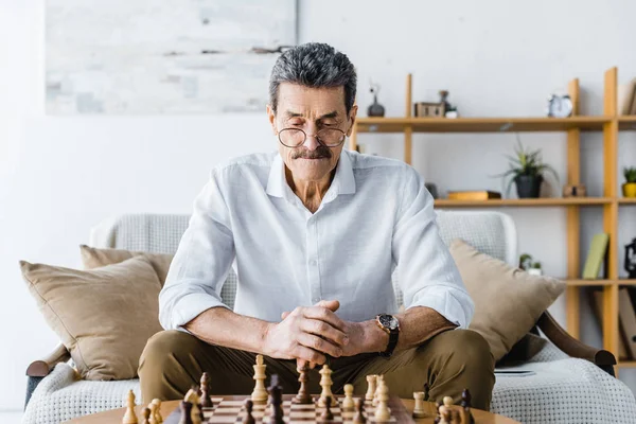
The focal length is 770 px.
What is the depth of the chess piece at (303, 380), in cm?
141.9
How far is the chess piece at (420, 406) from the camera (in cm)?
135.8
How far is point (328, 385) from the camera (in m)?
1.390
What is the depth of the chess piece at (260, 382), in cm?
141.3
